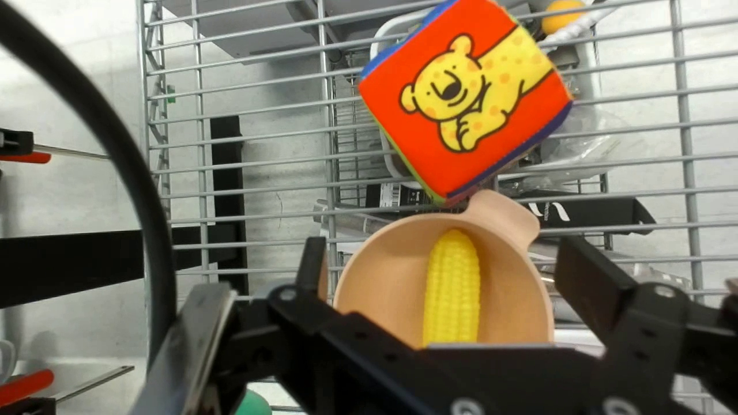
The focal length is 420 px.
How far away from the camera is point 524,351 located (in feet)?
0.31

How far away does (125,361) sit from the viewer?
113.3cm

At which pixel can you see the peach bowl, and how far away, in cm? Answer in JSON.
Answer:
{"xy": [383, 274], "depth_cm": 27.4}

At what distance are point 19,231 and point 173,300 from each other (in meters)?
1.45

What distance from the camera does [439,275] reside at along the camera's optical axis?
0.814ft

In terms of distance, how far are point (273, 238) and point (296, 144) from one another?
0.24 m

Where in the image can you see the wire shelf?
(683, 104)

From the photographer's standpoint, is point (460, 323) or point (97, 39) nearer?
point (460, 323)

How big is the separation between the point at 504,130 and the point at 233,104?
99.3 cm

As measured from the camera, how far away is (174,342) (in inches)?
3.70

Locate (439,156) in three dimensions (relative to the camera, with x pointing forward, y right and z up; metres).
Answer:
(0.208, 0.034, 0.026)

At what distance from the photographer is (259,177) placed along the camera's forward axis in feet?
3.49

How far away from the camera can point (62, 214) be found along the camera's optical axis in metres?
1.17

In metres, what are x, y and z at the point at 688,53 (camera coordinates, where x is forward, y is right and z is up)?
(0.869, 0.653, 0.318)

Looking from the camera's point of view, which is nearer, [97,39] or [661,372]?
[661,372]

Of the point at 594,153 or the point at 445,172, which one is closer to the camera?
the point at 445,172

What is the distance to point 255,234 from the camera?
1065 millimetres

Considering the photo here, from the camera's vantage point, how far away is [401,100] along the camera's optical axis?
213 millimetres

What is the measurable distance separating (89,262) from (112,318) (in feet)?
2.25

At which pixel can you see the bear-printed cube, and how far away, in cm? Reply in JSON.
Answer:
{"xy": [462, 98], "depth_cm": 20.7}
